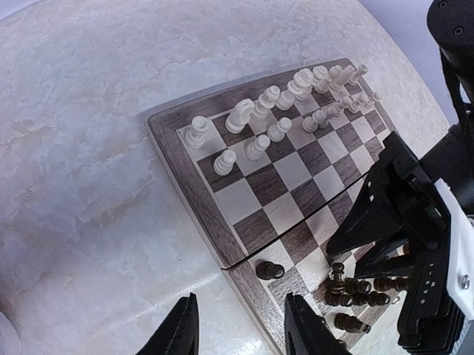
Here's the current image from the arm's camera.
Are the gripper and the board at [242, 210] aligned to within 1.3 centimetres? Write 1 for yes and 0 for no. 0
Is the small dark pawn at [267, 270] on the gripper's right or left side? right
what's the forward distance to the small dark pawn at [267, 270] from the fingertips along the gripper's pointing direction
No need to be exact. Say it as you would aloud. eight centimetres
